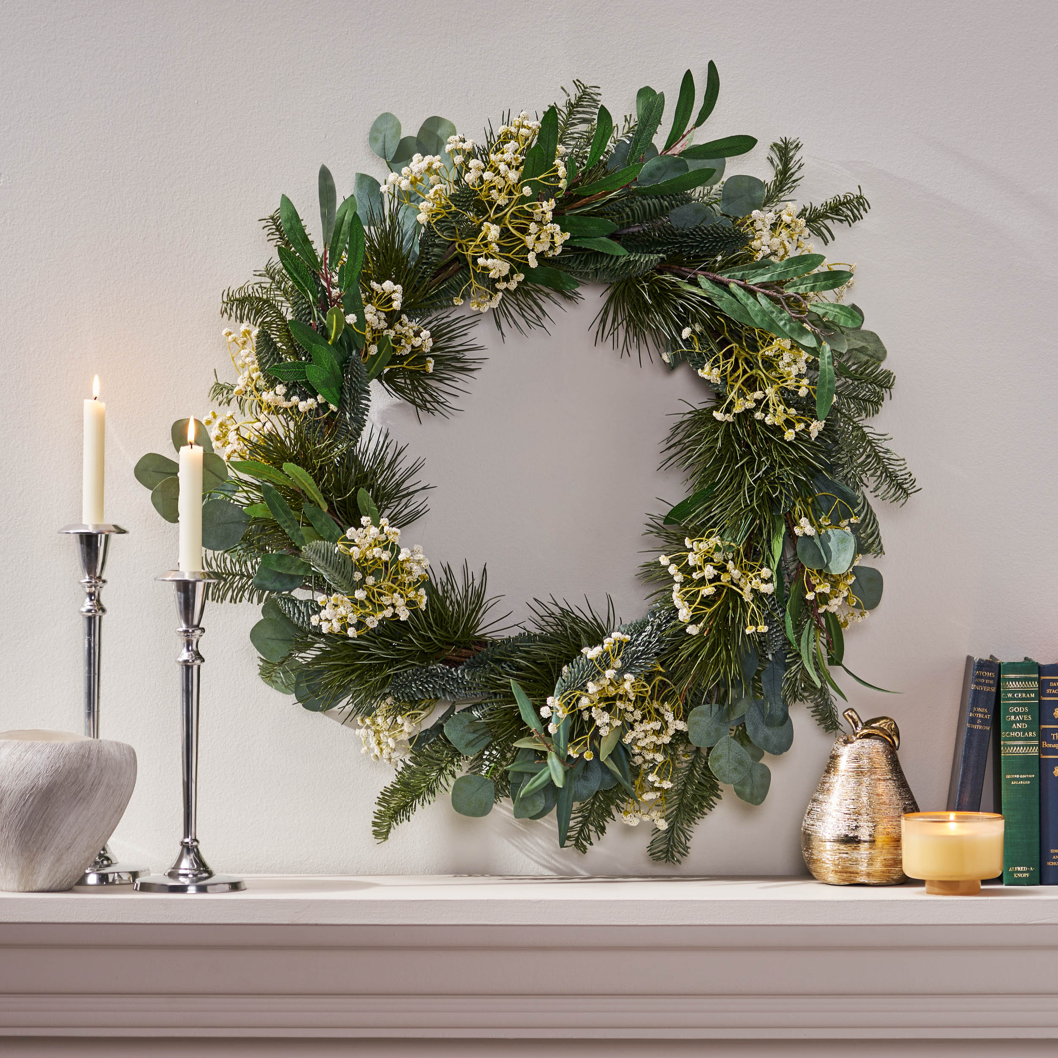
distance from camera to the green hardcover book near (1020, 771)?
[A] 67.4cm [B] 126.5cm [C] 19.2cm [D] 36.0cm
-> [B]
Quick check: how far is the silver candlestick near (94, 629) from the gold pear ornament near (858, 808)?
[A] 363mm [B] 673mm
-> [B]
